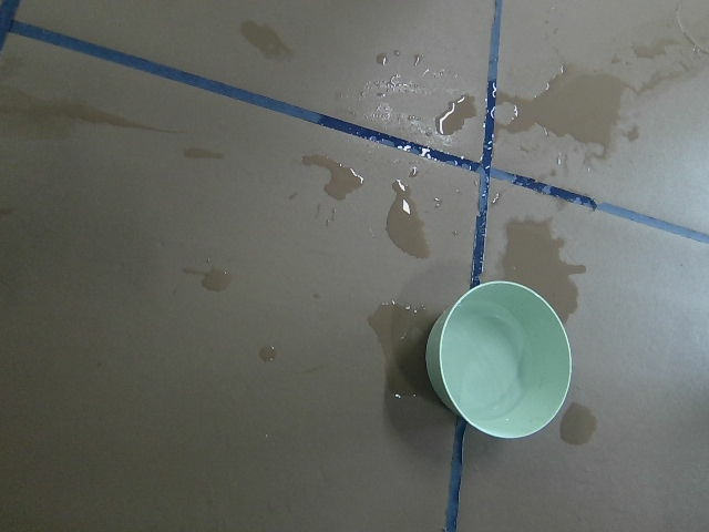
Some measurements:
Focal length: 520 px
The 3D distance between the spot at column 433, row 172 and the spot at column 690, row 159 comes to 0.329 meters.
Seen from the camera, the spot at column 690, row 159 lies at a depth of 0.574 meters.
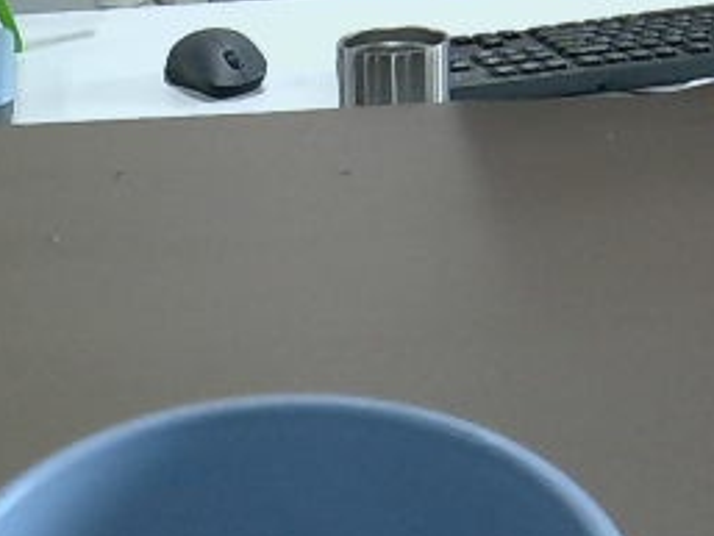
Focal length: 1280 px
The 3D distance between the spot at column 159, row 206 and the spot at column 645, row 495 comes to 0.262 meters.
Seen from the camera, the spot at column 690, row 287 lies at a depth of 0.448 meters.
